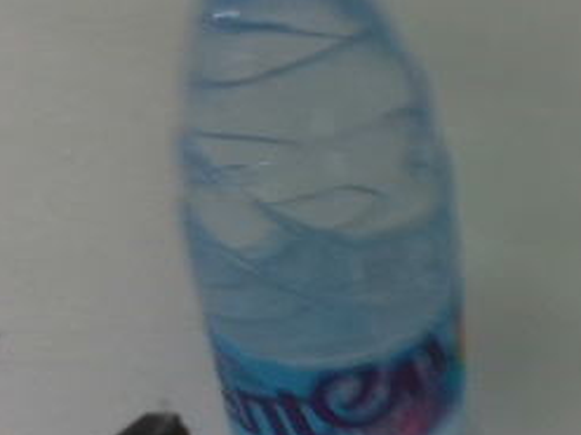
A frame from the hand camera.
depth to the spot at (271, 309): 23.3 cm
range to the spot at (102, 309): 35.4 cm
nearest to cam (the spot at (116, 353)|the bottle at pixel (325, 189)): the bottle at pixel (325, 189)
